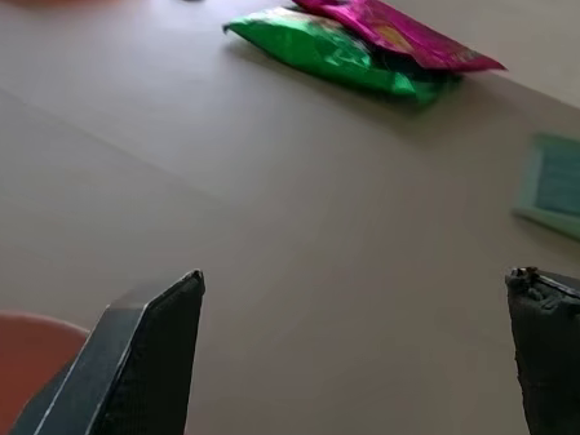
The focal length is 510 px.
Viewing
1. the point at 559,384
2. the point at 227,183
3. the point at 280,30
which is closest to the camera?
the point at 559,384

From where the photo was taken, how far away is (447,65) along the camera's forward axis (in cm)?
47.0

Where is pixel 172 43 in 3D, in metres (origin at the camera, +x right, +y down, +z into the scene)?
(-0.102, -0.152, 0.461)

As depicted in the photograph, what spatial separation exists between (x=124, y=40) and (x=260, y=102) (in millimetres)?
139

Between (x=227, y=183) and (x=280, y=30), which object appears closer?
(x=227, y=183)

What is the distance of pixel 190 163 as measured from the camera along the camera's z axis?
1.057 ft

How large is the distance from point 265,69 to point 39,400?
0.423 metres

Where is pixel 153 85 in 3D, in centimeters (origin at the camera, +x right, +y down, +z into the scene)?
(-10.2, -9.8, 39.3)

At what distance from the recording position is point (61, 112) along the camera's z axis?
13.38 inches

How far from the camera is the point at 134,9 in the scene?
506 millimetres

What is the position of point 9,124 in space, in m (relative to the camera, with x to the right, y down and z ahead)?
(-0.171, -0.056, 0.321)

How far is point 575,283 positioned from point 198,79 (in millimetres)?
377

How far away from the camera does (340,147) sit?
0.378 metres

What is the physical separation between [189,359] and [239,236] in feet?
0.617

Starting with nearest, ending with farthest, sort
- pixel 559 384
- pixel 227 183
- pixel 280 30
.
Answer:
pixel 559 384, pixel 227 183, pixel 280 30

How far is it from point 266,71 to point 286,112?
0.232 feet

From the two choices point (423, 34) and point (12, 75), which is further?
point (423, 34)

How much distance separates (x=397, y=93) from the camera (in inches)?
17.29

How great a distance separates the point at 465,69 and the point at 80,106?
1.125 ft

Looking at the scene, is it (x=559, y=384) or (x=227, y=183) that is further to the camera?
(x=227, y=183)

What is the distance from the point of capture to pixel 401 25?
1.685 ft

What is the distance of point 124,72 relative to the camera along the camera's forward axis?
40.1 centimetres

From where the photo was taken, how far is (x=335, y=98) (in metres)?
0.439
